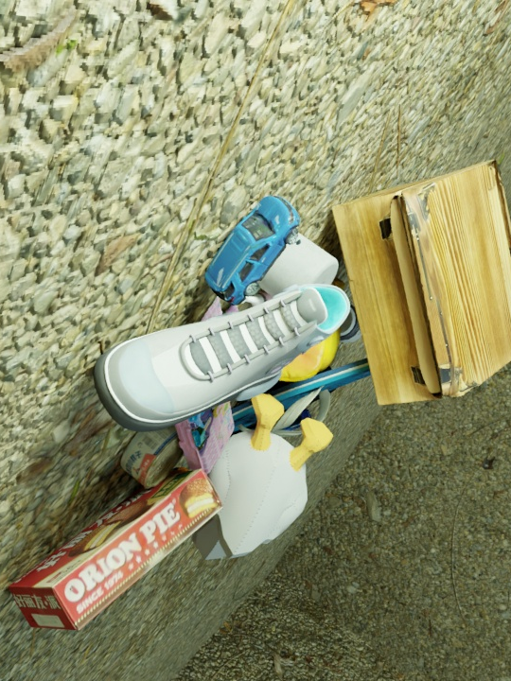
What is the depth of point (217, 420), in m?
1.01
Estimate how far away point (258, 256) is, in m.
0.85
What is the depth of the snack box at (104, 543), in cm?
101.8
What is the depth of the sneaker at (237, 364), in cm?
82.0
